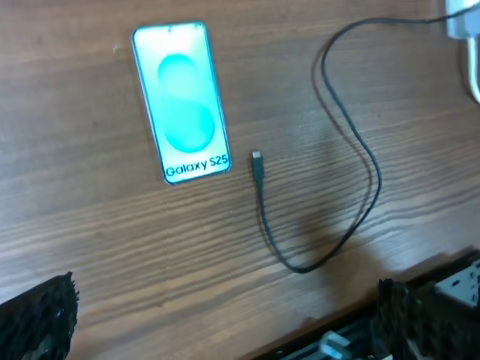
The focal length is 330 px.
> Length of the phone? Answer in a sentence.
Measured along its longest side, the phone is about 14.7 cm.
